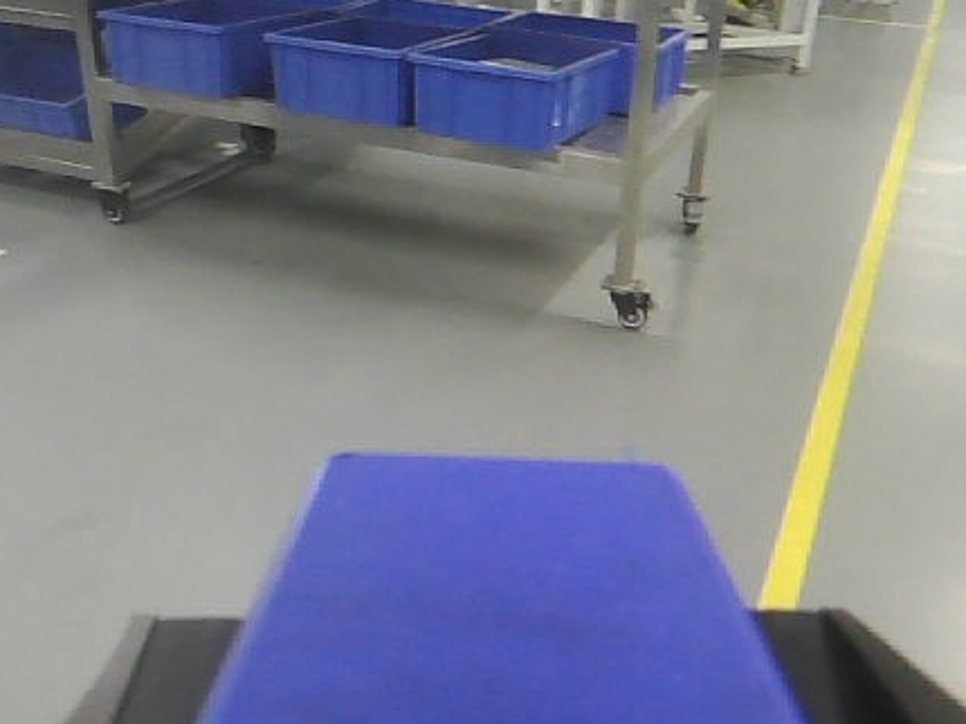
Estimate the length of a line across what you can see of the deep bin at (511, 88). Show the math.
Real size ≈ 43.8 cm
Opposite edges: (416, 75), (609, 102)
Size in the image = √((609 − 416)² + (102 − 75)²) = 195 px
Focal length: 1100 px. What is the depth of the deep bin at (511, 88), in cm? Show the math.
Distance from the camera = focal length × real size ÷ size in the image = 1100 × 43.8 ÷ 195 = 247.1 cm
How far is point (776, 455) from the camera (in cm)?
200.1
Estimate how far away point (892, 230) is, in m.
2.952
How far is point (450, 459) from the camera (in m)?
0.114
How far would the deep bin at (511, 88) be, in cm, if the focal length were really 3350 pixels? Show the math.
Distance from the camera = focal length × real size ÷ size in the image = 3350 × 43.8 ÷ 195 = 752.5 cm
